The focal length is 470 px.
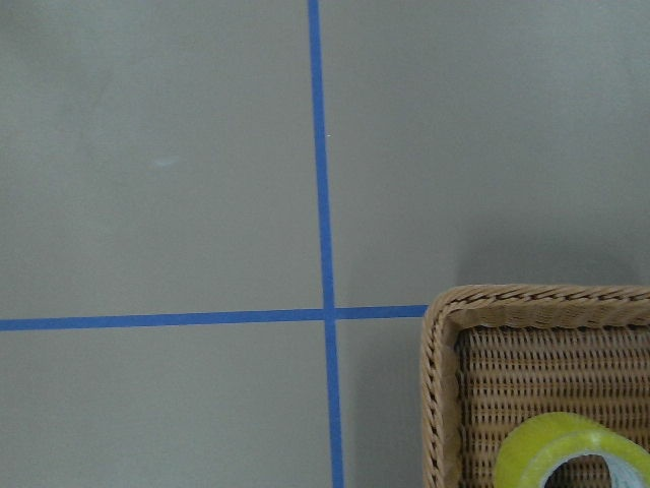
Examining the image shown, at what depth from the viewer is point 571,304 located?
34.7 centimetres

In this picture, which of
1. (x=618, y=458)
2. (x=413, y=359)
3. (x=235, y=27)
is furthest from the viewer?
(x=235, y=27)

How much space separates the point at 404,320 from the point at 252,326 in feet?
0.45

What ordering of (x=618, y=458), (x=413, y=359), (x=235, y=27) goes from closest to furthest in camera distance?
(x=618, y=458)
(x=413, y=359)
(x=235, y=27)

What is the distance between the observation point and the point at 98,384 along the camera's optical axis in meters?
0.43

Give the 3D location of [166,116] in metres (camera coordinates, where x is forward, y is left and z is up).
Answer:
(0.447, 0.151, 0.123)

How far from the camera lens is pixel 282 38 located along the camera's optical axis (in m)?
0.45

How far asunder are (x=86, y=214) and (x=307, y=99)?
233 millimetres

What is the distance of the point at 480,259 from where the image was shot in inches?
16.50

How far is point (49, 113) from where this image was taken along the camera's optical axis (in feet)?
1.49

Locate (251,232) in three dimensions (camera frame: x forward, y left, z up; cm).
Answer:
(43.3, 6.8, 1.3)

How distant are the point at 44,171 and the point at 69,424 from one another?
0.24 m

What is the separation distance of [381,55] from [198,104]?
178 mm

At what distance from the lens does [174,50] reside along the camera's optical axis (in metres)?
0.45

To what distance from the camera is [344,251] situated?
1.399ft

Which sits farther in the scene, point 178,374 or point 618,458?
point 178,374

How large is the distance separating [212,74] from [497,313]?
1.097 ft

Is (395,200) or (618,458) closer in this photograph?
(618,458)

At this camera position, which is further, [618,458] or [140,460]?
[140,460]

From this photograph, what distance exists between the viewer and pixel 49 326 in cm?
43.6

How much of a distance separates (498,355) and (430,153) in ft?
0.61

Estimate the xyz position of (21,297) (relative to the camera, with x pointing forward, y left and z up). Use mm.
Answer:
(439, 283, -48)

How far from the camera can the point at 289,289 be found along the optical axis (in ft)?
1.40
